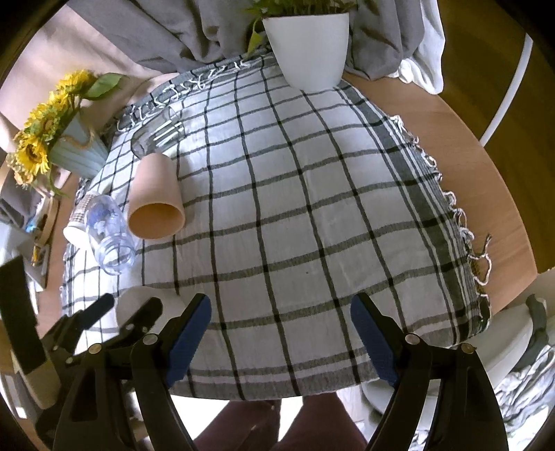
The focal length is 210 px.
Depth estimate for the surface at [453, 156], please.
About 9.0 inches from the camera.
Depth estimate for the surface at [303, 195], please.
About 9.5 inches from the camera.
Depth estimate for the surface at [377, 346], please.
About 2.9 inches from the camera.
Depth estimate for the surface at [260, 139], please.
About 11.2 inches from the camera.
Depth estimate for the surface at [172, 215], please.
About 9.9 inches from the camera.
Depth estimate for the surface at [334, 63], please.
About 10.1 inches from the camera.
